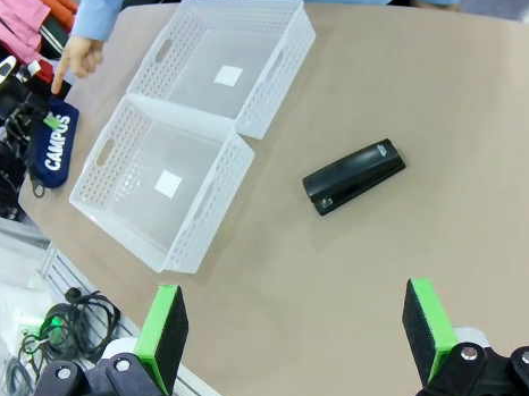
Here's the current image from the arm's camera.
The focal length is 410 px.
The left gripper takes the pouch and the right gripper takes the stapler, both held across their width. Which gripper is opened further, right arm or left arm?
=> left arm
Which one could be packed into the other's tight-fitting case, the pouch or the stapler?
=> the stapler
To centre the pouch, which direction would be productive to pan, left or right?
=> left
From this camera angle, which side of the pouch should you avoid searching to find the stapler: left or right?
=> left
